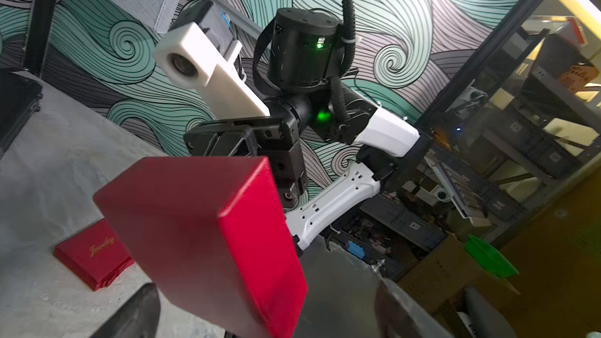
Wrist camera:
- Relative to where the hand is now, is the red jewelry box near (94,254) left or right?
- Left.
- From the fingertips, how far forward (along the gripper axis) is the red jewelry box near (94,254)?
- Around 21.3 centimeters.
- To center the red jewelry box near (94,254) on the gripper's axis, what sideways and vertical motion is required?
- Left: 27.0 centimeters, down: 22.3 centimeters.
